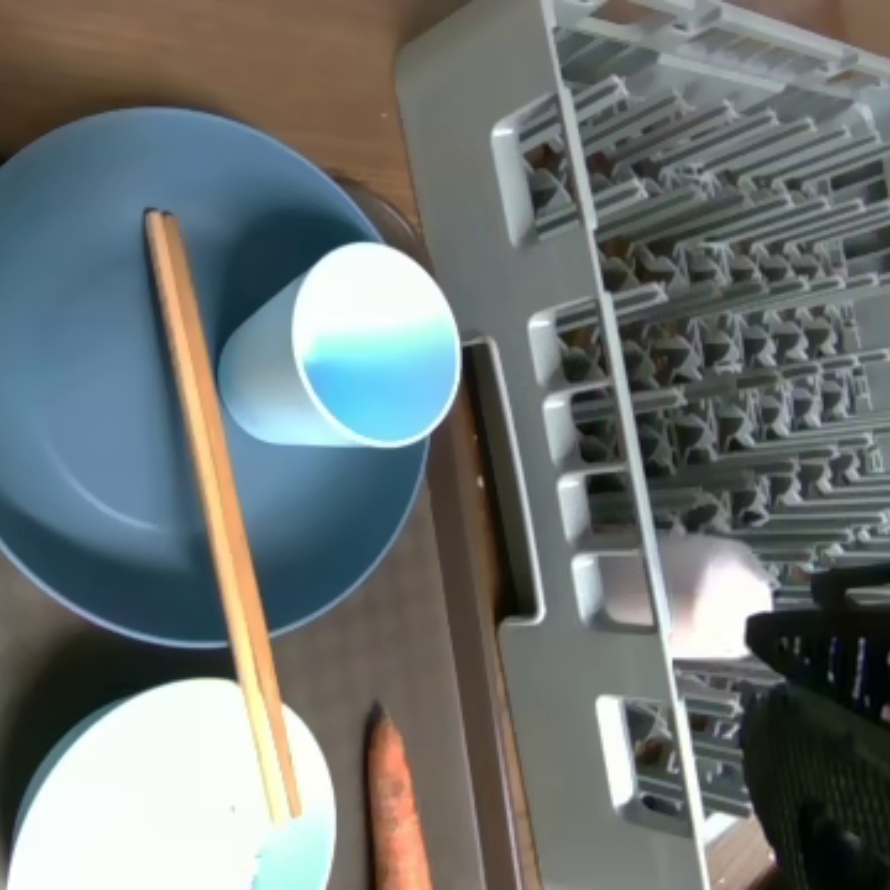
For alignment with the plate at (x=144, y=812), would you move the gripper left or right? left
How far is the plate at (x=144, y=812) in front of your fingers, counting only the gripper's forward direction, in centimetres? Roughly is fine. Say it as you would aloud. fourteen centimetres
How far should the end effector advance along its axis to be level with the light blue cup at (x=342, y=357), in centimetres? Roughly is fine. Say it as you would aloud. twenty-six centimetres
